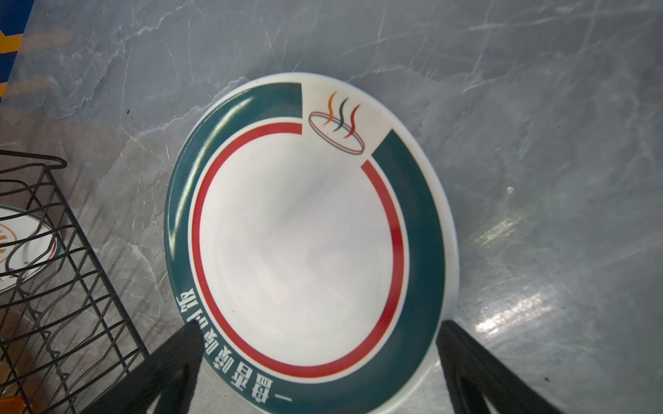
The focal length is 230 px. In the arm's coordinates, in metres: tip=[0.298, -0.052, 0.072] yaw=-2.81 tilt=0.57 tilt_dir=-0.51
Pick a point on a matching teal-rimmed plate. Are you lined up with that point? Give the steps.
Matching teal-rimmed plate: at (309, 235)
Spot straight below the gripper: (351, 289)
Error right in the image ~ -0.028 m
Error up in the image ~ 0.027 m
Image right, in the arm's axes = (cos(yaw), sin(yaw)) = (cos(-2.81), sin(-2.81)) = (-0.946, -0.326)
Image up, in the arm's axes = (-sin(yaw), cos(yaw)) = (0.326, -0.946)
Move = error right * image right + error up * image up = -0.028 * (-0.946, -0.326) + 0.027 * (0.326, -0.946) = (0.035, -0.016) m
Goal = tip + move = (0.298, -0.052) + (0.035, -0.016) = (0.333, -0.068) m
Length of the move = sqrt(0.035**2 + (-0.016)**2) = 0.038 m
Lined up (within 0.02 m)? 0.038 >= 0.02, so no
